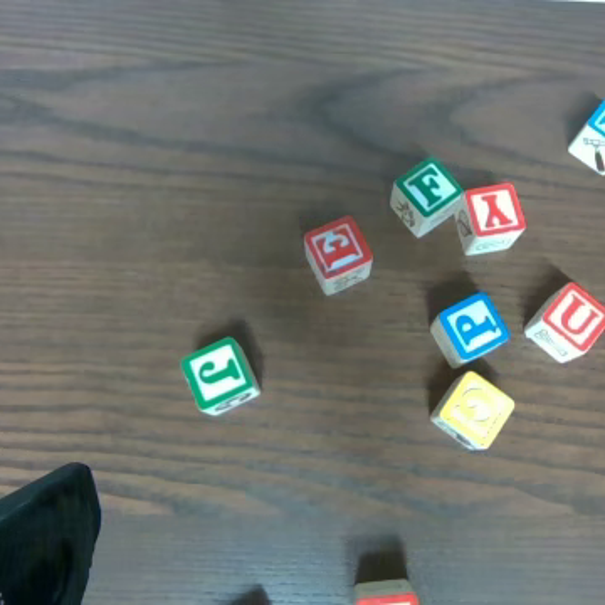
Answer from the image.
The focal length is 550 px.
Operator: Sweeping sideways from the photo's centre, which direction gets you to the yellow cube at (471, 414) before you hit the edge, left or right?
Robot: Right.
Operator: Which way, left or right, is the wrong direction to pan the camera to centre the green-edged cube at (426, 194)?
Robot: Left.
